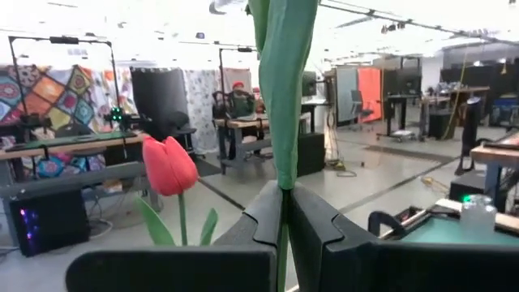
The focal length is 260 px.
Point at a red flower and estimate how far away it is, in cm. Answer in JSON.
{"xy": [172, 171], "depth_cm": 18.7}
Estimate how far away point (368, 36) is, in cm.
542.8
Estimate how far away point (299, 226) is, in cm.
7.9
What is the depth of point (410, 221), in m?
0.683
